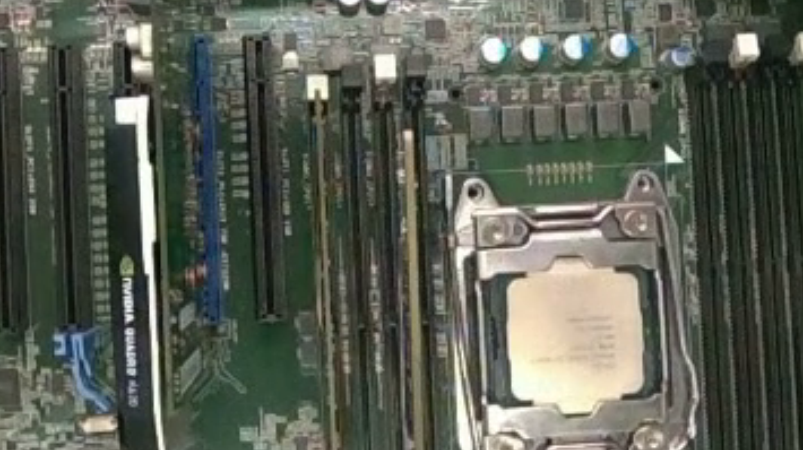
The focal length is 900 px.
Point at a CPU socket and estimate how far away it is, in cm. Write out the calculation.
Location: (575, 374)
Opposite edges: (453, 339), (683, 326)
Apparent span = sqrt((683 - 453)^2 + (339 - 326)^2) = 230 px
True span ≈ 7.5 cm
Distance = focal length * true span / apparent span = 900 * 7.5 / 230 = 29.3 cm
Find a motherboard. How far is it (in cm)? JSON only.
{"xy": [263, 215], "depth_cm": 28.5}
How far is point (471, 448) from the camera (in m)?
0.285
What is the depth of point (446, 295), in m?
0.287
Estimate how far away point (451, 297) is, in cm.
28.7
